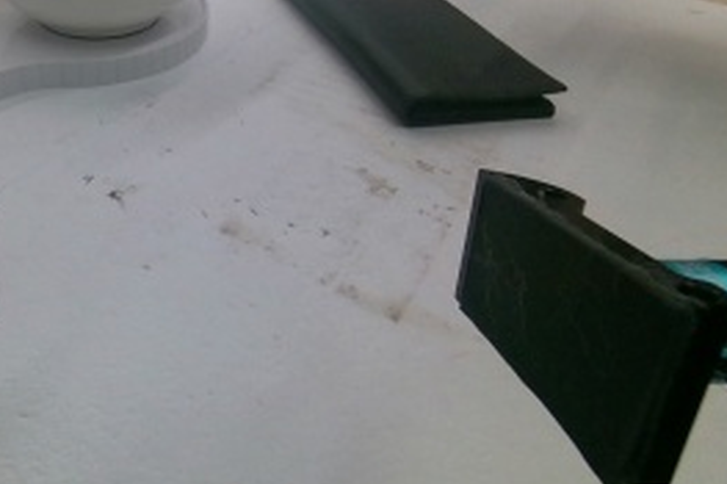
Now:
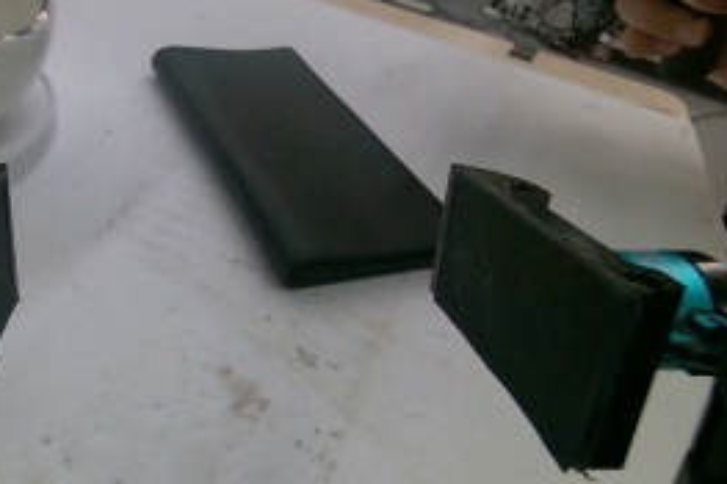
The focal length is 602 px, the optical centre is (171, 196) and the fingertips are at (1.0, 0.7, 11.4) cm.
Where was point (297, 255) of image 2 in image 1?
[415, 95]
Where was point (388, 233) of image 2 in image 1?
[493, 85]
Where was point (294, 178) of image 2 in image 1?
[408, 48]
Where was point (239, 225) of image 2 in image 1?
[363, 88]
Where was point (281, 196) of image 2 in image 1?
[400, 60]
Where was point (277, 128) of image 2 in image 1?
[393, 19]
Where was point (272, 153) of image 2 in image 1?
[388, 33]
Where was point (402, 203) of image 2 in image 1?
[504, 67]
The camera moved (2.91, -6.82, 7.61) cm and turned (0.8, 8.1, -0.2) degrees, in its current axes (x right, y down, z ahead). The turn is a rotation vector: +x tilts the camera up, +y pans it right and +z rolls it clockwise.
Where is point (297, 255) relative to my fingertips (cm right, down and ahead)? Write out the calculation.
In image 1: (415, 95)
Lens distortion: small
Corrected for the turn = (415, 95) rotated by (-0.8, -8.1, 0.2) degrees = (321, 109)
Disparity in y = 109 - 255 = -146 px
Pixels from centre = 109 - 196 = -87 px
Depth = (focal length * move down - pixels from centre * move ahead) / disparity = (602 * (-6.82) - (-87) * 7.61) / (-146) = (-4105.64 - (-662.07)) / (-146) = -3443.57 / (-146) = 23.6 cm
Right of the camera = (x - centre x) * depth / focal length = (297 - 171) * 23.6 / 602 = 4.9 cm
Down from the camera = (y - centre y) * depth / focal length = (255 - 196) * 23.6 / 602 = 2.3 cm
From the fingertips = (right, down, depth) - fingertips = (4.9, 2.3, 23.6) - (1.0, 0.7, 11.4) = (3.9, 1.6, 12.2) cm
Between the fingers? no
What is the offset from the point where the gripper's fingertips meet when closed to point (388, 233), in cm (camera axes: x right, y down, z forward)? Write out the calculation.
In image 1: (493, 85)
Lens distortion: small
Corrected for the turn = (493, 85) rotated by (-0.8, -8.1, 0.2) degrees = (390, 101)
Disparity in y = 101 - 233 = -132 px
Pixels from centre = 101 - 196 = -95 px
Depth = (focal length * move down - pixels from centre * move ahead) / disparity = (602 * (-6.82) - (-95) * 7.61) / (-132) = (-4105.64 - (-722.95)) / (-132) = -3382.69 / (-132) = 25.6 cm
Right of the camera = (x - centre x) * depth / focal length = (388 - 171) * 25.6 / 602 = 9.2 cm
Down from the camera = (y - centre y) * depth / focal length = (233 - 196) * 25.6 / 602 = 1.6 cm
From the fingertips = (right, down, depth) - fingertips = (9.2, 1.6, 25.6) - (1.0, 0.7, 11.4) = (8.2, 0.9, 14.2) cm
Between the fingers? no
